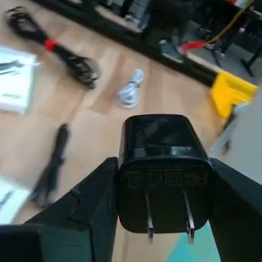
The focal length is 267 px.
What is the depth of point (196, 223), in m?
0.09
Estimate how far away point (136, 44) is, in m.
0.60
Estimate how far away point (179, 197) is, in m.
0.09
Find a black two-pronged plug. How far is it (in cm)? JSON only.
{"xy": [165, 181], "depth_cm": 8.7}
